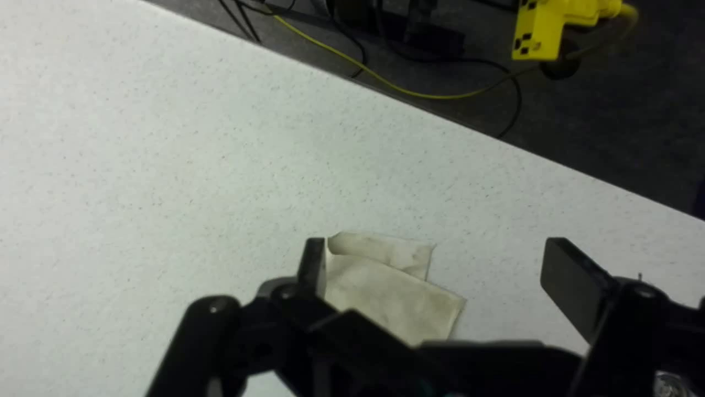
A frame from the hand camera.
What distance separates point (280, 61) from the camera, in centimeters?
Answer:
38.4 centimeters
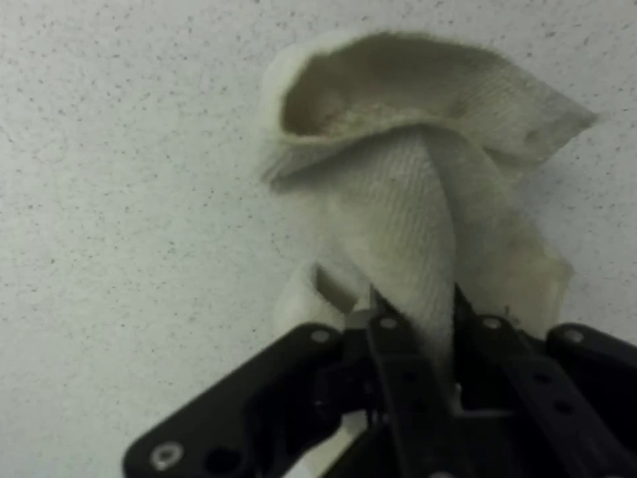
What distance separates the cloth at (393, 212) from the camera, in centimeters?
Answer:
14.0 centimeters
